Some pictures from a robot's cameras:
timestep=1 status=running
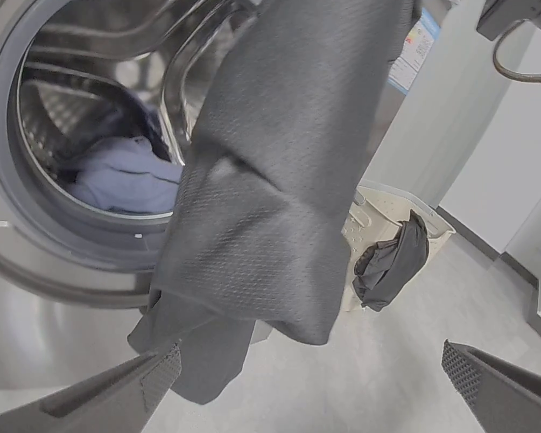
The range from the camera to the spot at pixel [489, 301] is 126 cm.
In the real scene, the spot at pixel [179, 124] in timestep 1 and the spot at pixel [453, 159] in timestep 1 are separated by 210 cm, point to point.
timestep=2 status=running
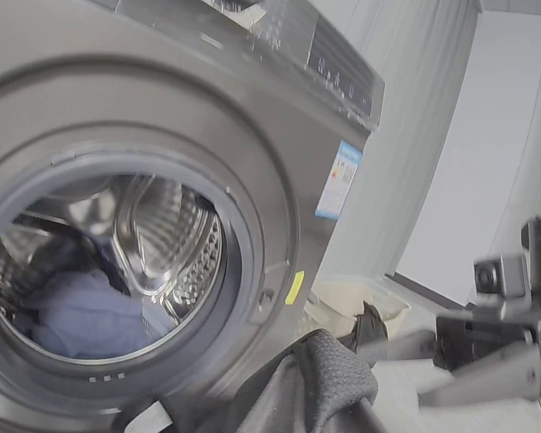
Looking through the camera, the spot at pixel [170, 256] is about 62 cm away.
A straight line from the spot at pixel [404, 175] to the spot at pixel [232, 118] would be 183 cm long.
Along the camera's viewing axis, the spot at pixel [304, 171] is 35 cm out.
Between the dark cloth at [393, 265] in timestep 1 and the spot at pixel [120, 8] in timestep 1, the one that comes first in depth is the spot at pixel [120, 8] in timestep 1.
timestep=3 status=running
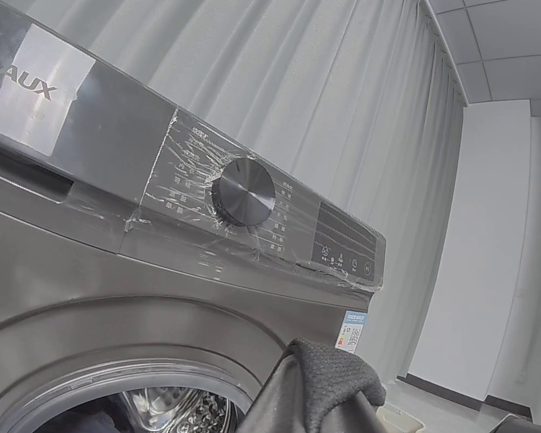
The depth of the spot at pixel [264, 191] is 26 cm.
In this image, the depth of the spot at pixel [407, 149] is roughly 159 cm.
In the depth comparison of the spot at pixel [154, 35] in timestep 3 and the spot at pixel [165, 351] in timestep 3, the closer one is the spot at pixel [165, 351] in timestep 3.
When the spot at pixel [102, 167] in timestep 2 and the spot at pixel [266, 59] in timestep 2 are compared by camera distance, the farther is the spot at pixel [266, 59] in timestep 2.
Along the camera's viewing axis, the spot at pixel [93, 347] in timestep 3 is 20 cm out.
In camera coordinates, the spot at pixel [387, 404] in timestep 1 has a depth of 58 cm.
